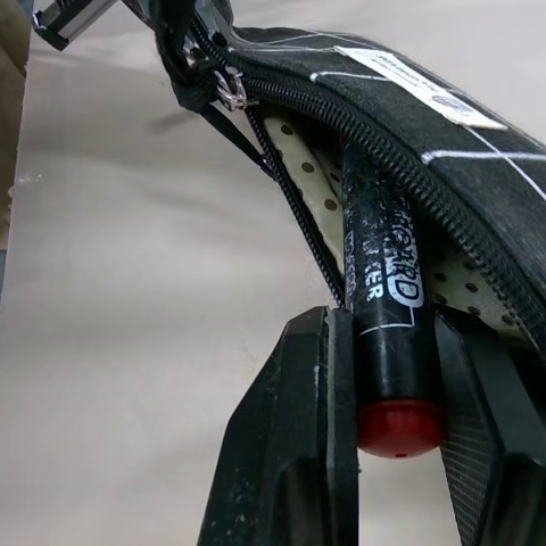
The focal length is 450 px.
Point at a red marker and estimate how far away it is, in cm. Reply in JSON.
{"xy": [385, 306], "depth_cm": 8.8}
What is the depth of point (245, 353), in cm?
18.5
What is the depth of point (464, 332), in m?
0.078
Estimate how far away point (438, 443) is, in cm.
7.8
